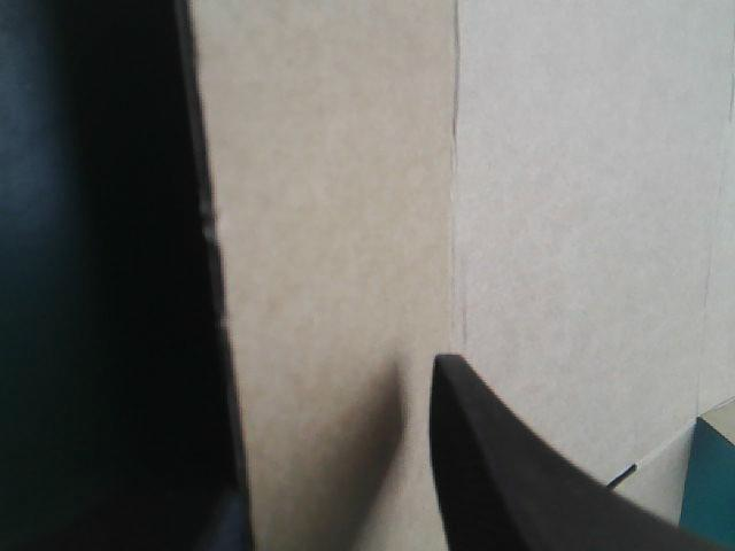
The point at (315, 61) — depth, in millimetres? Its depth is about 83 millimetres.
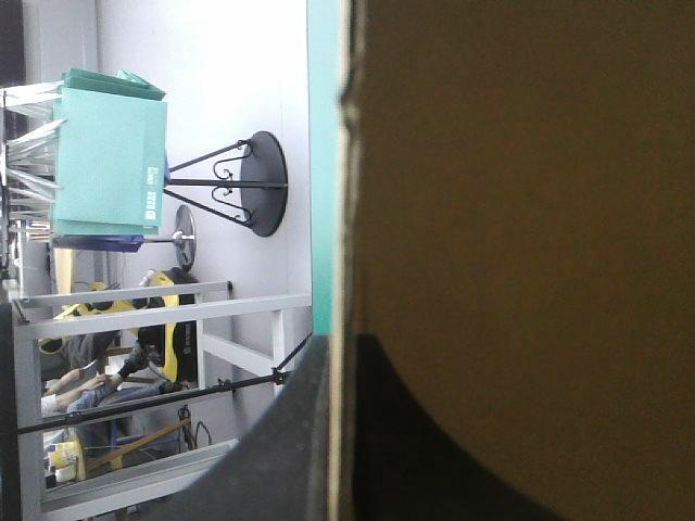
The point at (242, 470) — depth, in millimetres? Its depth is about 68 millimetres.
